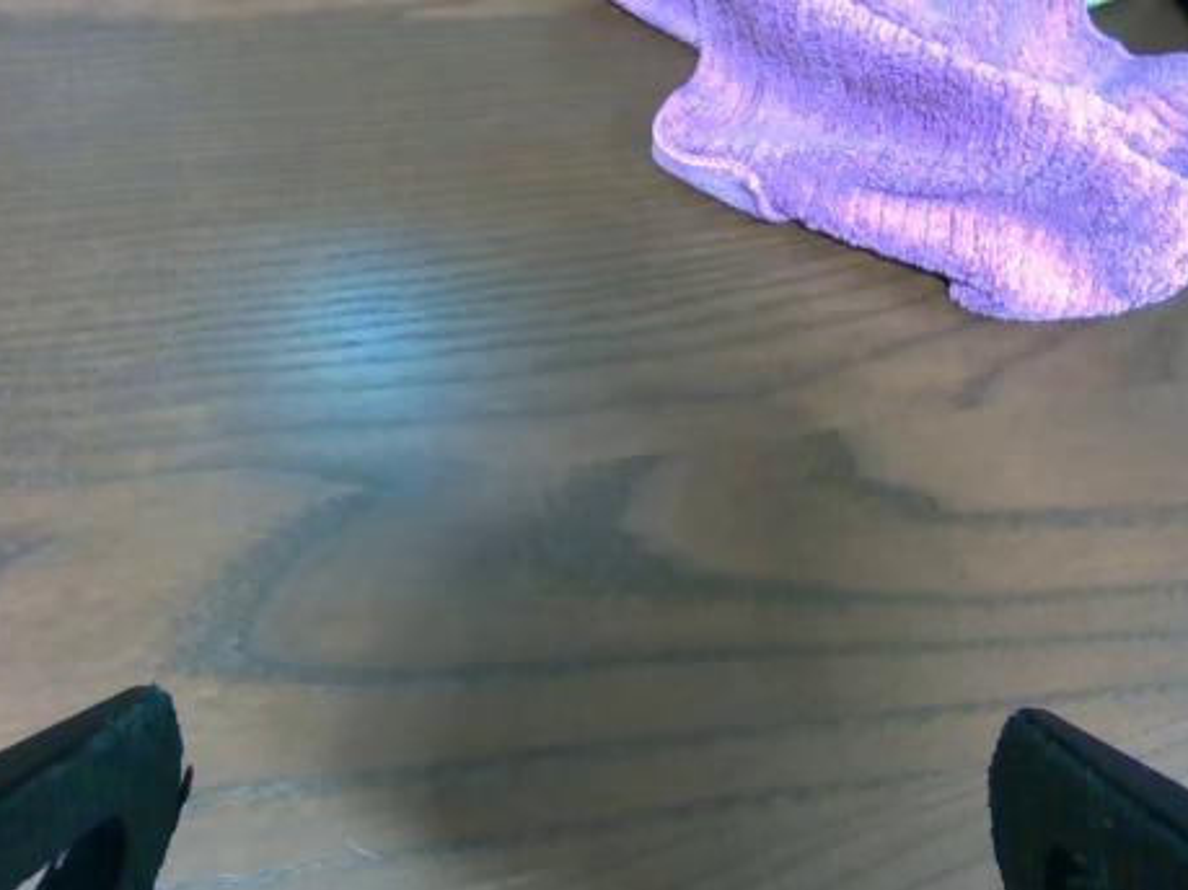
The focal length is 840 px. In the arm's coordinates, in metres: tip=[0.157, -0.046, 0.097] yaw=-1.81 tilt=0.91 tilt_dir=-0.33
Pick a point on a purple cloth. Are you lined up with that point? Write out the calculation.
Purple cloth: pixel (956, 130)
Where the gripper would land, going straight down: (528, 830)
Gap right in the picture ~ 0.116 m
Gap up in the picture ~ 0.188 m
Picture right, in the arm's axes = (cos(yaw), sin(yaw)) = (cos(-1.81), sin(-1.81)) = (-0.237, -0.972)
Picture up, in the arm's axes = (-sin(yaw), cos(yaw)) = (0.972, -0.237)
Move = gap right * picture right + gap up * picture up = 0.116 * (-0.237, -0.972) + 0.188 * (0.972, -0.237) = (0.155, -0.157) m
New position = tip + move = (0.157, -0.046) + (0.155, -0.157) = (0.312, -0.203) m
Length of the move = sqrt(0.155**2 + (-0.157)**2) = 0.221 m
Lined up (within 0.02 m)? 0.221 >= 0.02, so no
